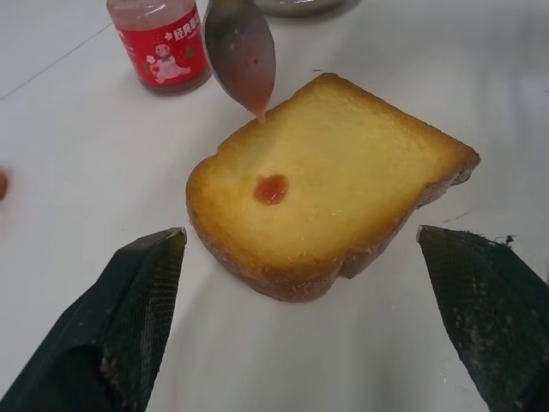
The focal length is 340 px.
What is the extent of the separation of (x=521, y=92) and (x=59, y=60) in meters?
0.371

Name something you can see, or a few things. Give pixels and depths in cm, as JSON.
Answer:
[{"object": "jam jar", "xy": [166, 46], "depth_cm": 22.4}]

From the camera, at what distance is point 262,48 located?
136mm

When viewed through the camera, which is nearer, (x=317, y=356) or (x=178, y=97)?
(x=317, y=356)

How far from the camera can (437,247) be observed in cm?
8.9

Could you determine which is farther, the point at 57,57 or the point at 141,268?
the point at 57,57

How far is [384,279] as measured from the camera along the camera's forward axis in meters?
0.158

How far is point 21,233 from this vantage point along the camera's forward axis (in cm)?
19.2

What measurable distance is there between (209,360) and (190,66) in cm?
19.7

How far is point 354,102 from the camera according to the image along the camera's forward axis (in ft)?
0.646

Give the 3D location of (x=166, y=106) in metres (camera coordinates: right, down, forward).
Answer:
(-0.077, -0.078, 0.248)

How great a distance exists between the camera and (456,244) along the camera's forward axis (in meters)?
0.079

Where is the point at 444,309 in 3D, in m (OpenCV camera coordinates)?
(0.045, 0.025, 0.087)

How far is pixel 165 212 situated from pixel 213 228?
49mm

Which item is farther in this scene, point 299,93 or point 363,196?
point 299,93

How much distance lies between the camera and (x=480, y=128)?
8.18 inches

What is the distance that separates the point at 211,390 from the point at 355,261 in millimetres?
80

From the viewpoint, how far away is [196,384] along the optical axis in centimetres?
13.8
